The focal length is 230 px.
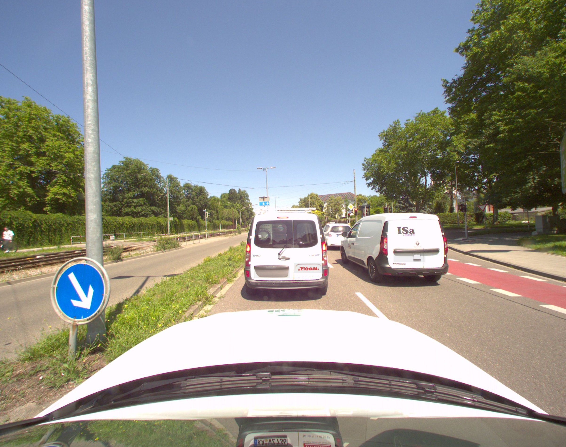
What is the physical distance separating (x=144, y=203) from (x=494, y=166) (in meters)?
48.5

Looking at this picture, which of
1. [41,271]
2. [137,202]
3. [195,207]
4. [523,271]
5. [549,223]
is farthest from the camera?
[195,207]

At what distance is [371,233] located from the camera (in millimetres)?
6118

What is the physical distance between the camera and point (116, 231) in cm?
2929

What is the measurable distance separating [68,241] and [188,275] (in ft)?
82.1

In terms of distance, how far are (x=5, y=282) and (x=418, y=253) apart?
37.7 ft

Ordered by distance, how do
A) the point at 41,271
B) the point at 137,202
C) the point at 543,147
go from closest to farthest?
the point at 41,271, the point at 543,147, the point at 137,202

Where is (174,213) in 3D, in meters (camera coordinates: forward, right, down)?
(51.32, -24.58, -2.14)

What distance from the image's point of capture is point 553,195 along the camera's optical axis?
1845 cm

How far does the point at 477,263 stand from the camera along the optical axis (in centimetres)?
835

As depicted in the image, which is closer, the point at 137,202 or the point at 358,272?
the point at 358,272

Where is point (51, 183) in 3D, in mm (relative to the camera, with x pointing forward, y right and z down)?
(25311, -25823, -4444)

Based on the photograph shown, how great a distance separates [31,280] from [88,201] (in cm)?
2346

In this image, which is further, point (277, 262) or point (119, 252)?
point (119, 252)

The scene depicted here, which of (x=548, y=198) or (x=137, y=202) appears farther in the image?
(x=137, y=202)

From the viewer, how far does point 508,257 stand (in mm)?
8670

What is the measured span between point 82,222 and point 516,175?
3865 centimetres

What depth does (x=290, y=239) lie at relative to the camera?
443 cm

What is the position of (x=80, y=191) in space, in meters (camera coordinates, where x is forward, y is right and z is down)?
(23.94, -21.42, -3.37)

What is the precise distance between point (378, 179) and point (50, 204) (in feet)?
157

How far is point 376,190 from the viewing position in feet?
151

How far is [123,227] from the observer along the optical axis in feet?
100

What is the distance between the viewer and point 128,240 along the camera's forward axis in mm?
29131
